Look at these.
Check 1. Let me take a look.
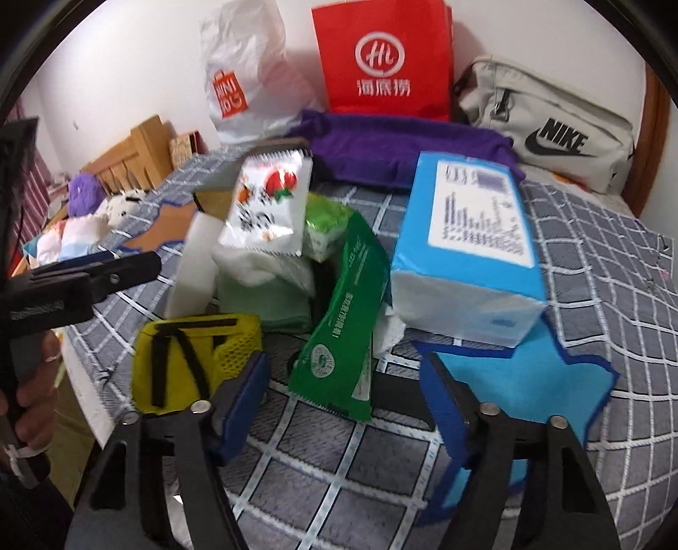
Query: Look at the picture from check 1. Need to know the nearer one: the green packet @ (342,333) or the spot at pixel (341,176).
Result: Closer: the green packet @ (342,333)
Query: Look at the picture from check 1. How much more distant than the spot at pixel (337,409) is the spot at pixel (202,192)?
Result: The gap is 9.2cm.
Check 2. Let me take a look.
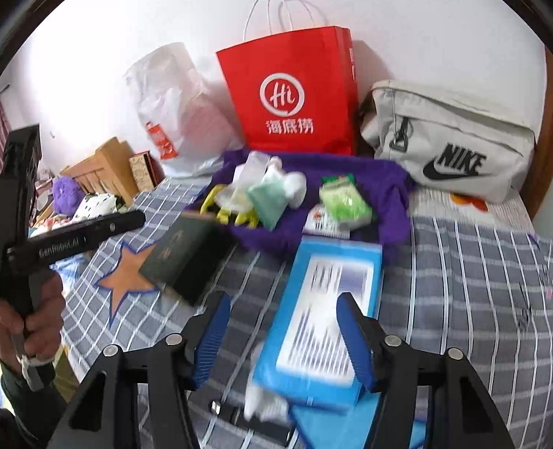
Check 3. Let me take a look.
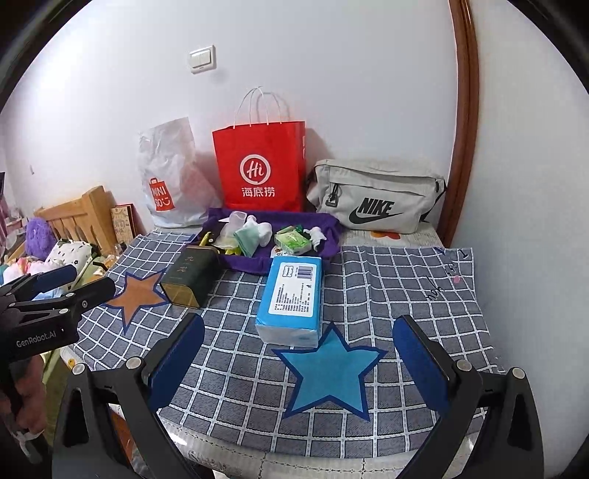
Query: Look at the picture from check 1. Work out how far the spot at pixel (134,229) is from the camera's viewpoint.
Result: Roughly 30.6cm.
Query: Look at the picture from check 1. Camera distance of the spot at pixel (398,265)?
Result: It's 13.0cm away.
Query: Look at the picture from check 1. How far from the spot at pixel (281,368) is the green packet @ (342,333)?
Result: Roughly 5.4cm.
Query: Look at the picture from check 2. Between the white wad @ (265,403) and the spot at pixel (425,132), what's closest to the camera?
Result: It's the white wad @ (265,403).
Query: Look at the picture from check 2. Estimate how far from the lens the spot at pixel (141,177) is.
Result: About 84.9cm.
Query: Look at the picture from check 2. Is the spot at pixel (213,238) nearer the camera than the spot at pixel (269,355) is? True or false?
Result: False
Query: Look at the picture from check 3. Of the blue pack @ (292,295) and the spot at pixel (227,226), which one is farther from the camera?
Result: Farther: the spot at pixel (227,226)
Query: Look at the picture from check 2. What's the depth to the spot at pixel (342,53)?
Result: The spot at pixel (342,53) sits about 27.4cm away.
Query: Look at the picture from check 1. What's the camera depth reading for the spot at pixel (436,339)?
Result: It's about 15.6cm away.
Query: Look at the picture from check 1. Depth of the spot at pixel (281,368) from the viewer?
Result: I'd say 15.7cm.
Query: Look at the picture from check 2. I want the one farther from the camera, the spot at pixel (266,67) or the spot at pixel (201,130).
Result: The spot at pixel (201,130), it's more distant.
